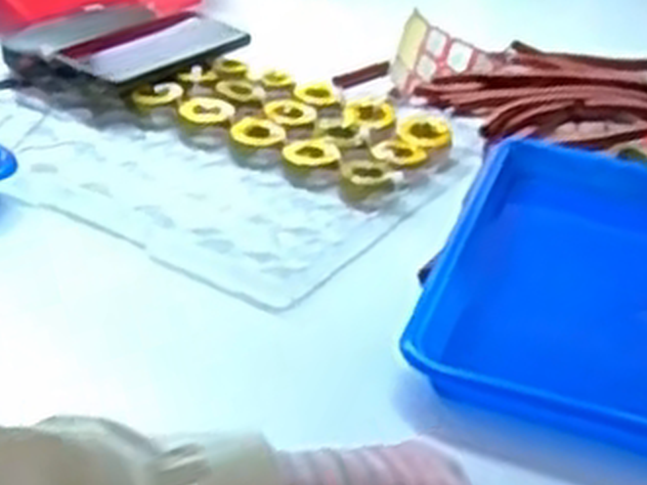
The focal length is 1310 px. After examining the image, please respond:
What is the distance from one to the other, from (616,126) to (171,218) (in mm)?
392

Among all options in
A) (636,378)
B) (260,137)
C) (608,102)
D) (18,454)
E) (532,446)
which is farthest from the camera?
(608,102)

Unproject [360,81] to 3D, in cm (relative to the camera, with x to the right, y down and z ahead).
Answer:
(3.0, -13.3, 109.4)

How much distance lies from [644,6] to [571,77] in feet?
1.610

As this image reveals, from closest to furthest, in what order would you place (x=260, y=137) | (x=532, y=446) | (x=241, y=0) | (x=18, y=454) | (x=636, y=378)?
(x=18, y=454) < (x=532, y=446) < (x=636, y=378) < (x=260, y=137) < (x=241, y=0)

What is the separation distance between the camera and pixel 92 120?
0.961 meters

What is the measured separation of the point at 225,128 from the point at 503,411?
344 mm

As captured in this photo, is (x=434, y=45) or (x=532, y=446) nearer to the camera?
(x=532, y=446)

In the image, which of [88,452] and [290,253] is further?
[290,253]

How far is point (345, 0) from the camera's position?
145.4cm

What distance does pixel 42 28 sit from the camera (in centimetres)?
103.6

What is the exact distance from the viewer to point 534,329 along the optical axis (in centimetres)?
79.5

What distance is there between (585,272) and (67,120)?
38.2cm

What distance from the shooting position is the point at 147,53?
113.8cm

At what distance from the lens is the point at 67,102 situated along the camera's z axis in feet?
3.190

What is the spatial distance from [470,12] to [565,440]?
2.834 feet

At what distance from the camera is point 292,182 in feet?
3.004

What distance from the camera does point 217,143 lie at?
94.9cm

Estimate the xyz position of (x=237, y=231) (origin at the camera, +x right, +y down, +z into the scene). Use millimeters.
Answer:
(-56, -7, 849)

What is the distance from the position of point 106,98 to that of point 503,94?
32.3 cm

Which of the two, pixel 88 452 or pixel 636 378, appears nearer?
pixel 88 452

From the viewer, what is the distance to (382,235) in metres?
0.874

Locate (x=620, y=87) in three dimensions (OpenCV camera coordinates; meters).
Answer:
(0.239, -0.126, 1.087)
